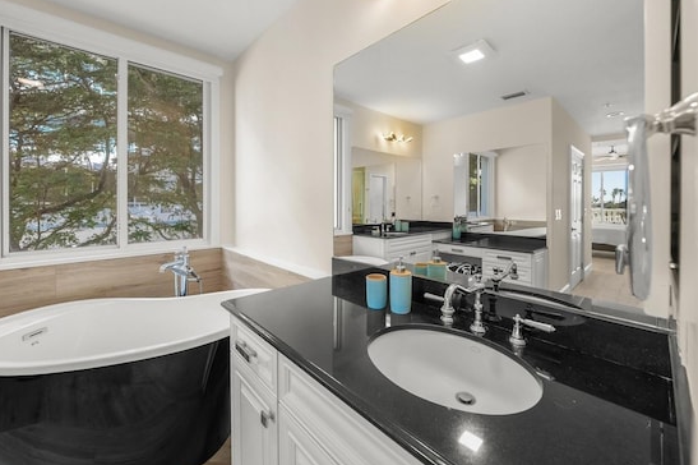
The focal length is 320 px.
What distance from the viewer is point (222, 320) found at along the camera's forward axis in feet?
6.99

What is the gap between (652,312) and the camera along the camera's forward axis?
0.46m

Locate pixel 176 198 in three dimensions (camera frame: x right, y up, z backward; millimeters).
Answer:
(-1437, 288, -2731)

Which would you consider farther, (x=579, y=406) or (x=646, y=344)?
(x=646, y=344)

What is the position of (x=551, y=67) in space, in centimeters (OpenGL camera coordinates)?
(62, 51, -95)

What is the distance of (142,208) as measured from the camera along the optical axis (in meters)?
2.56

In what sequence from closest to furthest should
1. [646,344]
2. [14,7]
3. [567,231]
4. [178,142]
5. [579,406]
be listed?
1. [579,406]
2. [646,344]
3. [567,231]
4. [14,7]
5. [178,142]

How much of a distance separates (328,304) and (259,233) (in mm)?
1331

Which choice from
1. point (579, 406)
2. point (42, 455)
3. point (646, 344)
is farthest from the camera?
point (42, 455)

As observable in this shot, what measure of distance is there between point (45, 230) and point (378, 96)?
7.79 ft

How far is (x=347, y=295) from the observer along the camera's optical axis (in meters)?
1.42

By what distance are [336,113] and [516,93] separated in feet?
2.88

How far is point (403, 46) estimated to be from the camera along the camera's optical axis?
4.32 ft

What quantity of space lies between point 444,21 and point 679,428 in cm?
129

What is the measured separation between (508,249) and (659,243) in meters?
0.69

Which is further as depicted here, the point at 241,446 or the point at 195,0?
the point at 195,0

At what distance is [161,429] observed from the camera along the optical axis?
1.46 m

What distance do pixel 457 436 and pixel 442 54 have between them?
4.01 feet

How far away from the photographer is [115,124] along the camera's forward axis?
2395mm

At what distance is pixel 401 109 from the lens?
55.3 inches

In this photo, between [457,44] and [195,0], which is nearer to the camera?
[457,44]

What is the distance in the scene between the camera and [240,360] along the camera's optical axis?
1207mm

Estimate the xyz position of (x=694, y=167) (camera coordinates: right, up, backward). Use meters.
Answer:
(0.30, 0.06, -0.27)
